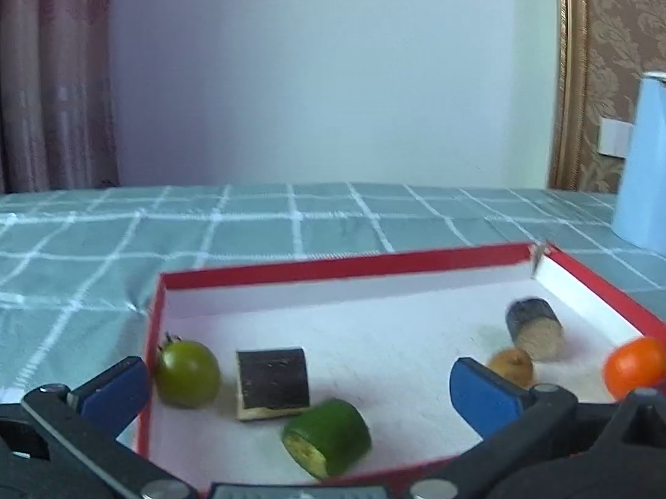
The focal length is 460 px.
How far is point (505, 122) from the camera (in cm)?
106.0
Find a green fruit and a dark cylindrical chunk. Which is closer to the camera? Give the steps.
Green fruit: pixel (185, 374), depth ≈ 21.5 cm
Dark cylindrical chunk: pixel (533, 325), depth ≈ 25.5 cm
Comparison: 21.5 < 25.5
Closer to the camera: green fruit
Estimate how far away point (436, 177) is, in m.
1.153
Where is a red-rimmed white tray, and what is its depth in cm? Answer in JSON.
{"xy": [382, 327], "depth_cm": 30.3}
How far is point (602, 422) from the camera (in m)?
0.076
